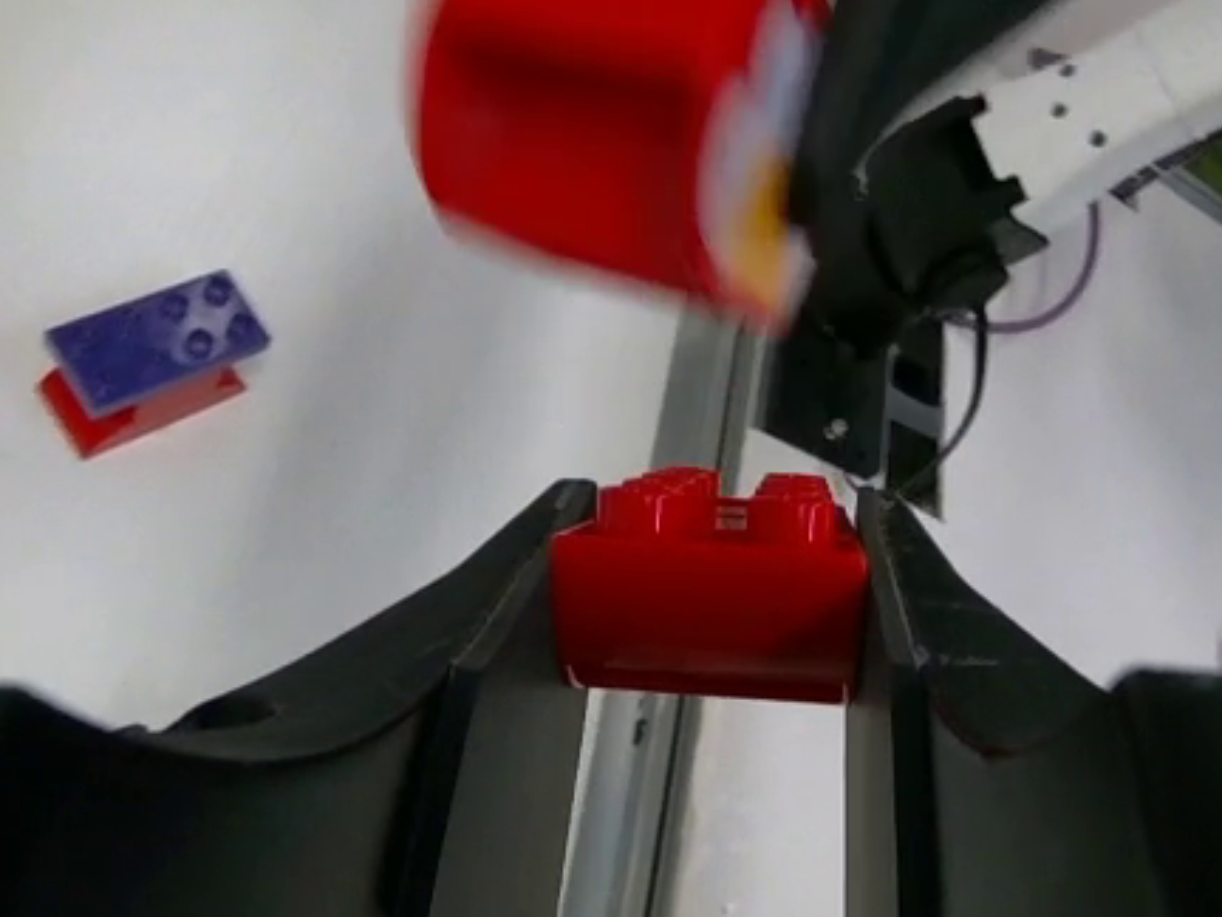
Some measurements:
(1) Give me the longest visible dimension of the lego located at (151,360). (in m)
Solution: Roughly 0.079 metres.
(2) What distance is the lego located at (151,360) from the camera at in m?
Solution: Close to 0.371 metres.
